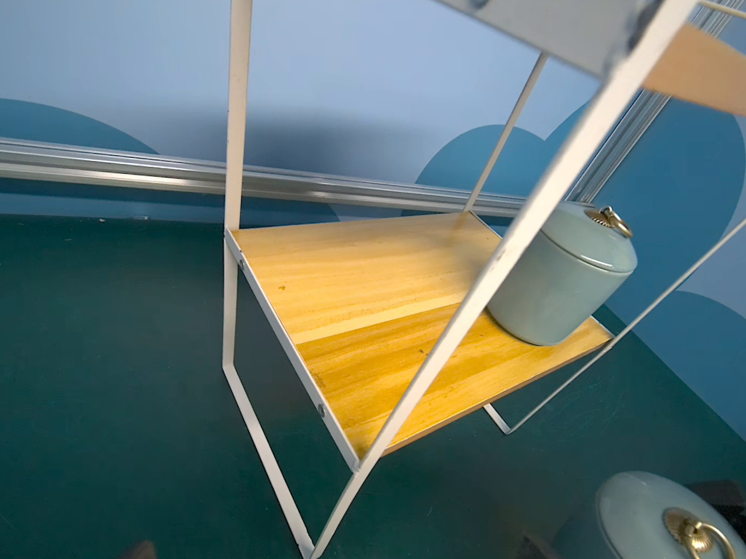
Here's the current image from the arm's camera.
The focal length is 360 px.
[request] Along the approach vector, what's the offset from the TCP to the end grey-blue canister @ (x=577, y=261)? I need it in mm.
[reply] 161 mm forward.
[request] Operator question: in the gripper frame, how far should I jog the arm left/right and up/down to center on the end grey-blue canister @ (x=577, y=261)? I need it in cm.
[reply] You'd move 15.3 cm right and 2.3 cm up.
